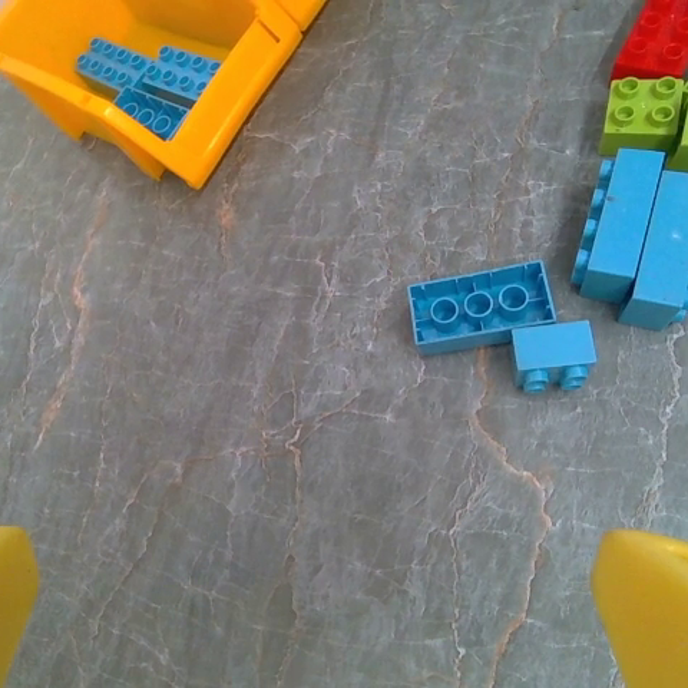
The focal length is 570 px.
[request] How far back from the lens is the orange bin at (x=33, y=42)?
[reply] 38.4 cm.
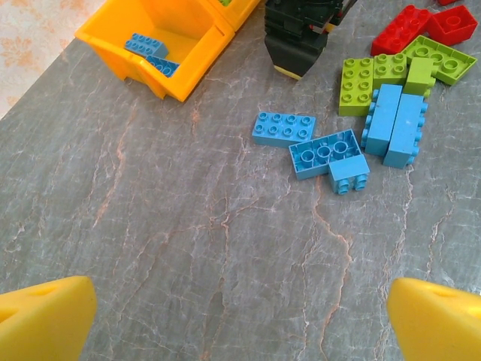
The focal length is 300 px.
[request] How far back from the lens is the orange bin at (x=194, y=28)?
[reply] 41.9 cm.
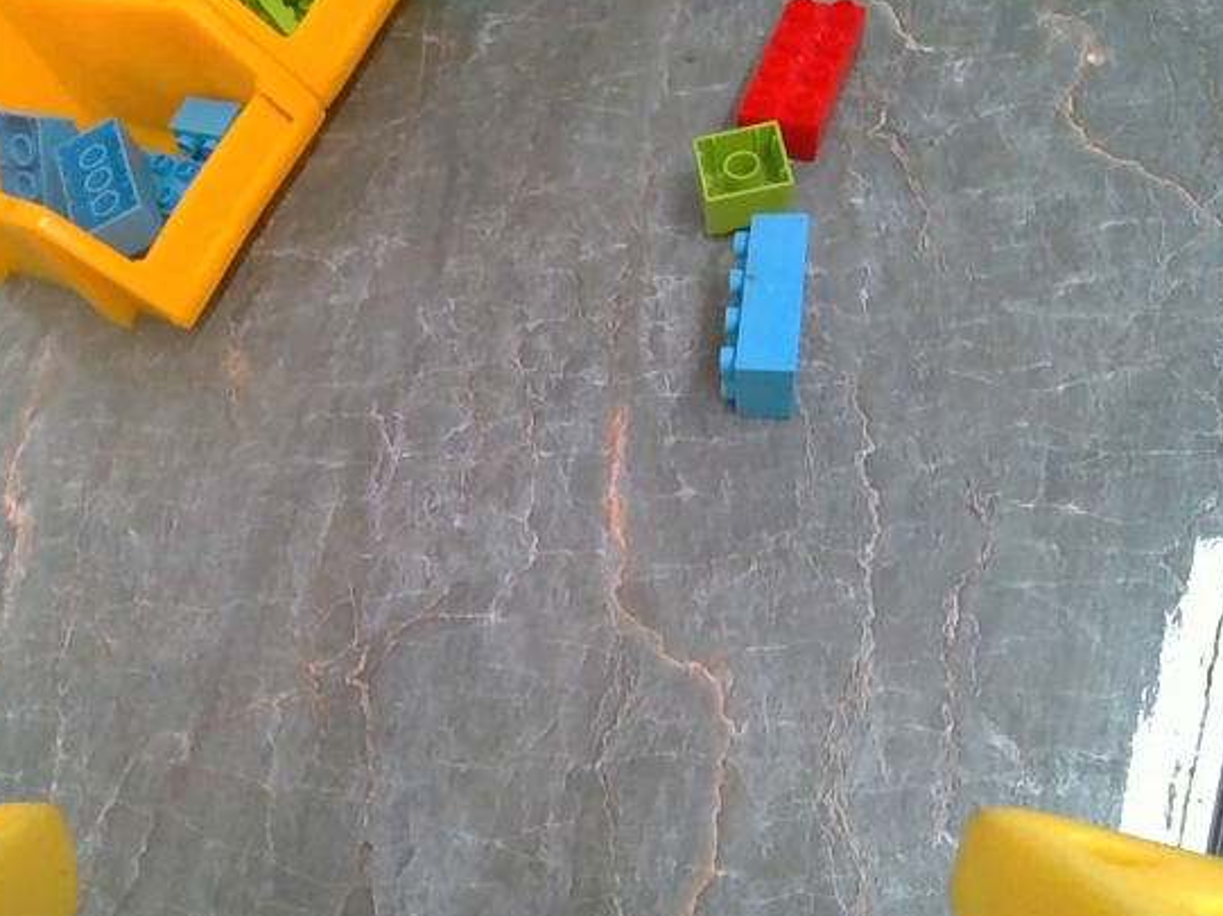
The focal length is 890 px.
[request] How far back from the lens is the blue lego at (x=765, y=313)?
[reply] 29.2 cm.
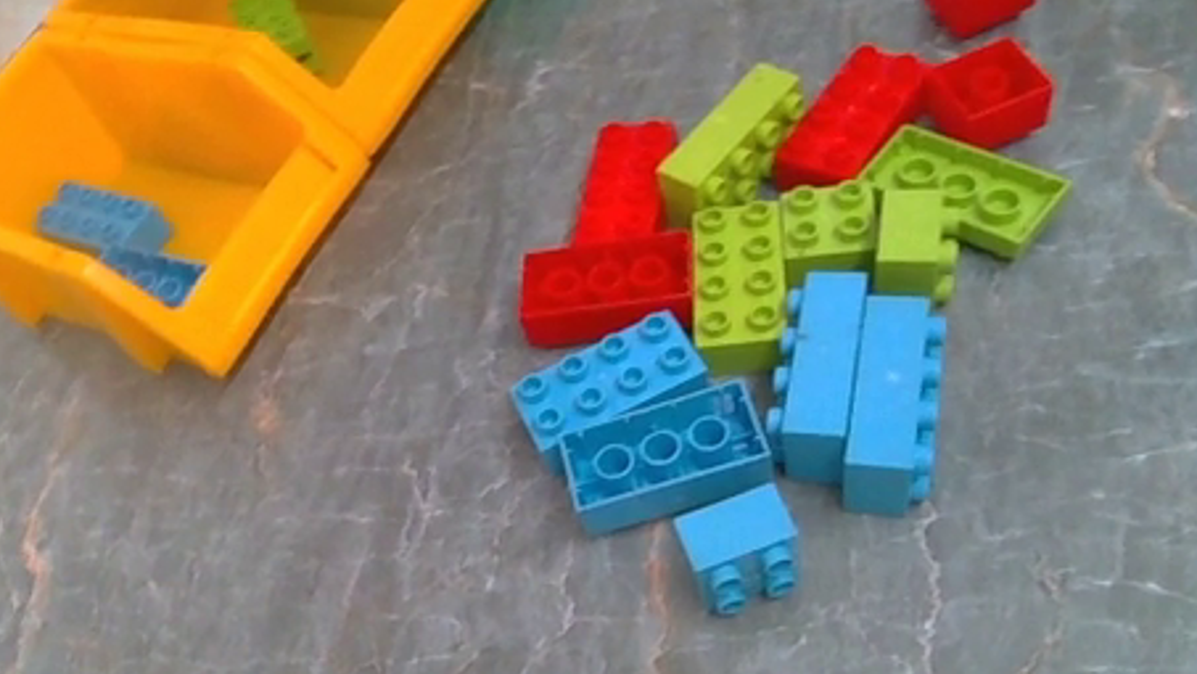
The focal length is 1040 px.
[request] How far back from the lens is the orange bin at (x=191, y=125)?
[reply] 48.6 cm.
